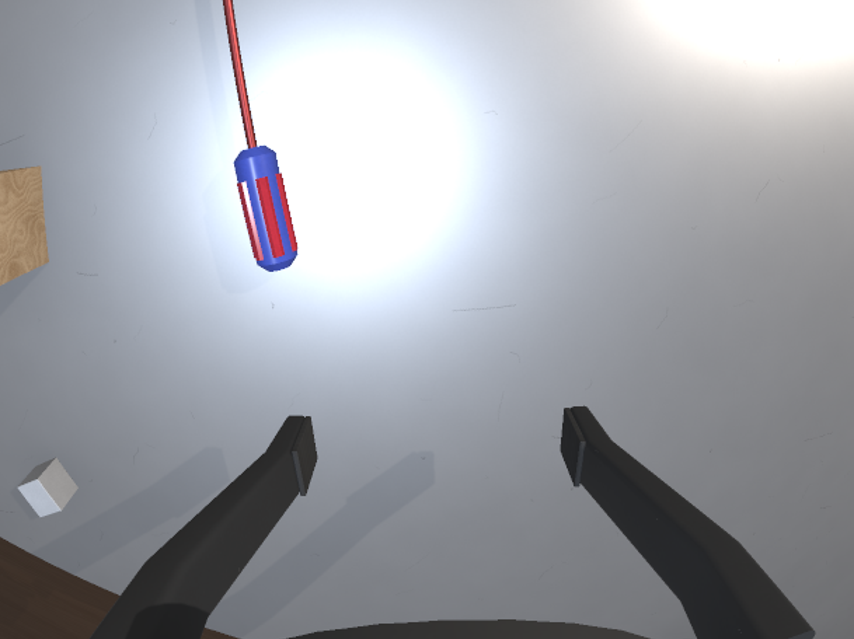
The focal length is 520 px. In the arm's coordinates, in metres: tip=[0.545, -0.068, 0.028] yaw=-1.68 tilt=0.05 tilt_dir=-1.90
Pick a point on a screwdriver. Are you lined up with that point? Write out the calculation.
Screwdriver: at (260, 175)
Going straight down, the gripper lands at: (431, 383)
Offset right in the image ≈ -0.052 m
Offset up in the image ≈ 0.081 m
Image right, in the arm's axes = (cos(yaw), sin(yaw)) = (cos(-1.68), sin(-1.68)) = (-0.109, -0.994)
Image up, in the arm's axes = (-sin(yaw), cos(yaw)) = (0.994, -0.109)
Move = offset right × image right + offset up × image up = -0.052 × (-0.109, -0.994) + 0.081 × (0.994, -0.109) = (0.086, 0.043) m
New position = tip + move = (0.545, -0.068) + (0.086, 0.043) = (0.631, -0.025) m
Length of the move = √(0.086² + 0.043²) = 0.096 m
Lined up (within 0.02 m)? 0.096 ≥ 0.02, so no
